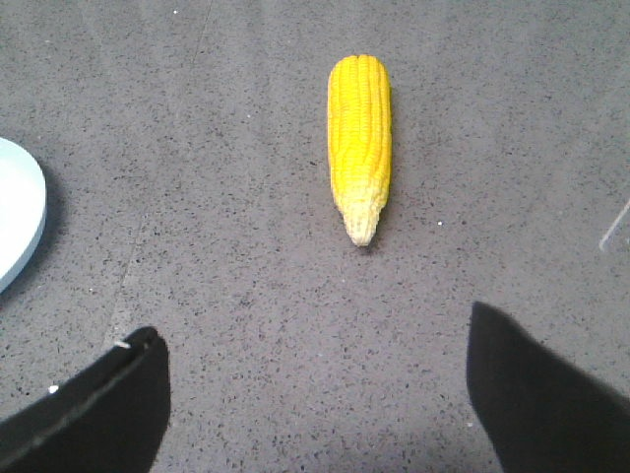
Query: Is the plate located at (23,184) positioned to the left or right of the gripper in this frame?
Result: left
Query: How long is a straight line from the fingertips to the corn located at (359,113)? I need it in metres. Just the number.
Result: 0.271
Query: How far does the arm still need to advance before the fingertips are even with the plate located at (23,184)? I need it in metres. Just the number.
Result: 0.258
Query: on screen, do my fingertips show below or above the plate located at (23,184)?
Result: below
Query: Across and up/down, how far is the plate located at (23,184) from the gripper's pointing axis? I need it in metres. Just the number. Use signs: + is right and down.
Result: -0.223, 0.030
